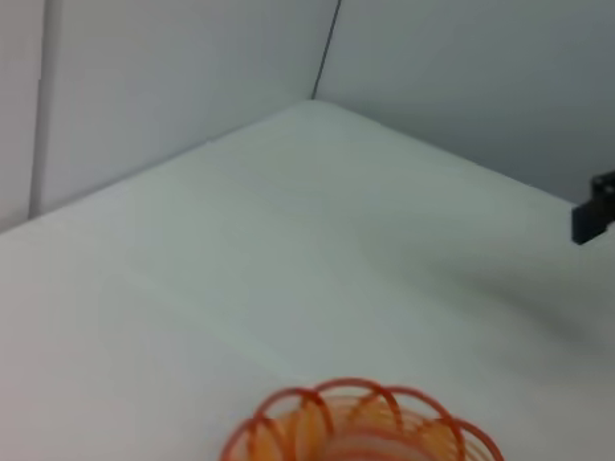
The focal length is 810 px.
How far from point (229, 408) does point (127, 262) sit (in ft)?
0.43

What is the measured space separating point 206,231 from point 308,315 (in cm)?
10.4

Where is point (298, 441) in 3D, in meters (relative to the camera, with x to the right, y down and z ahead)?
(-0.004, 0.091, 0.348)

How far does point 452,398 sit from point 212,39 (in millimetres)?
315

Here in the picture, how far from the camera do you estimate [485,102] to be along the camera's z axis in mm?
780

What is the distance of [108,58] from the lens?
50.1 cm

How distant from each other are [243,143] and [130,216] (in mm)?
177

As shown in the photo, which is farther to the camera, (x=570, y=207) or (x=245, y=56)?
(x=570, y=207)

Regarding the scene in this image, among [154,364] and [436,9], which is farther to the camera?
[436,9]

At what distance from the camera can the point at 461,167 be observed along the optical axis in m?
0.78

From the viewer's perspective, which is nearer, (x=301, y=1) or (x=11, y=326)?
(x=11, y=326)

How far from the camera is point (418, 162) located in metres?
0.76

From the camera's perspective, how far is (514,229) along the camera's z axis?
0.68m

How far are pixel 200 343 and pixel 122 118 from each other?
0.18 metres

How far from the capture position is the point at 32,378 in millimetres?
387

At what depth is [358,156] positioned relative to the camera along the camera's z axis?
73.4 centimetres

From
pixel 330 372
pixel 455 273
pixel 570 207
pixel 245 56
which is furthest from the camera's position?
pixel 570 207

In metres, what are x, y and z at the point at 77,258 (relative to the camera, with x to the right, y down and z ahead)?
(-0.138, 0.017, 0.483)

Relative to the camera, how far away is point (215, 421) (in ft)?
1.29

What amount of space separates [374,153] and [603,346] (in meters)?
0.28

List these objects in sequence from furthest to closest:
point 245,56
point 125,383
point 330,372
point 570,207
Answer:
point 570,207, point 245,56, point 330,372, point 125,383

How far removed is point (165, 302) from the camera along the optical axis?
0.47 metres

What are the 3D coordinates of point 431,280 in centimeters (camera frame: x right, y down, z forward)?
(8.7, 3.5, 57.1)
